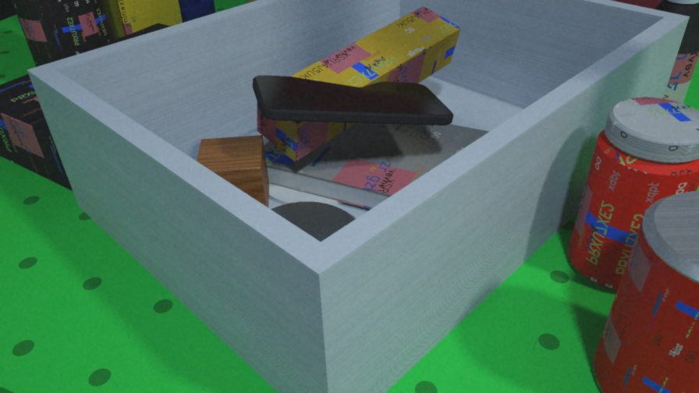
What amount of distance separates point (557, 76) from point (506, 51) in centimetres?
5.8

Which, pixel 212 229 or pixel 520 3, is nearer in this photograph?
pixel 212 229

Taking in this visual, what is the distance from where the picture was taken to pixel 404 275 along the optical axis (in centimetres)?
28.1

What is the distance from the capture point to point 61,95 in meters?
0.370

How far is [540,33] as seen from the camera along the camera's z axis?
0.534 m

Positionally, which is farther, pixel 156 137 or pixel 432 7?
pixel 432 7

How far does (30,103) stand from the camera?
1.651ft

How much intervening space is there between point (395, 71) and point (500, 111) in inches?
6.31

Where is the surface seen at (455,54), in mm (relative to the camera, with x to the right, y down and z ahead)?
(114, -152, 614)

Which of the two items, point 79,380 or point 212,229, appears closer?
point 212,229

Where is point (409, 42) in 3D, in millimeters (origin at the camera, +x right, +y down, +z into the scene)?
(51, -131, 488)

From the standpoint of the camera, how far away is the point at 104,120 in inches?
13.27

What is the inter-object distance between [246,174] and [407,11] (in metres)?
0.323

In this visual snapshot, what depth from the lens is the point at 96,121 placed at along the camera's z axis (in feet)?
1.121

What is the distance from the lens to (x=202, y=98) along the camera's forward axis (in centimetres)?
49.9

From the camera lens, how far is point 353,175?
1.484ft

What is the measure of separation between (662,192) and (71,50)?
563mm

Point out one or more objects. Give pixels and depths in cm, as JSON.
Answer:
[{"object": "box", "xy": [366, 65], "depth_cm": 45.9}, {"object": "jar", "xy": [632, 180], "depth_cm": 32.9}, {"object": "phone", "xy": [348, 102], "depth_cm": 40.9}]
